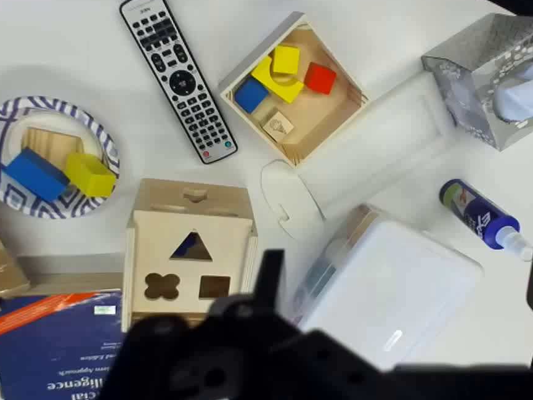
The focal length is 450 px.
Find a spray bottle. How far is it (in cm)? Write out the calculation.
Position in the image: (478, 213)
Edges: (477, 235), (498, 206)
Span in the image = sqrt((498 - 477)**2 + (235 - 206)**2) = 36 px
Real span ~ 4.8 cm
Distance = focal length * real span / span in the image = 450 * 4.8 / 36 = 60.0 cm
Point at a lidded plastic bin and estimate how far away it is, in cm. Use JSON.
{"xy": [398, 280], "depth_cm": 63.7}
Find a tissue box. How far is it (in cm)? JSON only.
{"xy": [456, 60], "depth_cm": 54.5}
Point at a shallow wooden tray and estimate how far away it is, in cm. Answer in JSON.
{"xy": [342, 112], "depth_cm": 58.9}
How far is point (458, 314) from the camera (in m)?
0.852
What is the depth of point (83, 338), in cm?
62.9
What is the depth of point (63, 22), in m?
0.501
